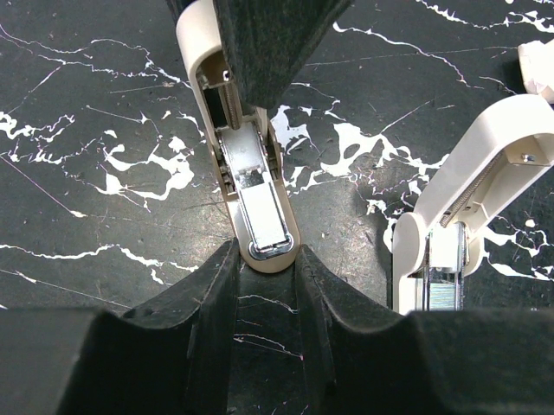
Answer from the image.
Question: If I'm looking through this camera, how far away is the point at (481, 199)? Roughly is fine. Tell me briefly.
Answer: Close to 12 cm.

Question: What's the range from the camera to the point at (273, 281)? Roughly is fine. Tell me briefly.
Answer: Roughly 15 cm from the viewpoint.

Question: Roughly how much farther back than the point at (132, 331) is the point at (277, 57)? Roughly is fine. Tell me briefly.
Answer: It's 4 cm deeper.

Question: Range to the point at (535, 203)? Roughly is fine. Tell me briefly.
Answer: Approximately 17 cm.

Question: What's the distance from my viewpoint to the point at (110, 220)? Roughly is fine. Tell me briefly.
Answer: 15 cm from the camera.

Question: Please compute the straight-line distance between the point at (132, 331) and the point at (535, 203). Roughly is fine. Tell me briefly.
Answer: About 19 cm.

Question: Give me the depth of the point at (455, 277). Roughly is fine. Tell me briefly.
Answer: The camera is 14 cm from the point at (455, 277).

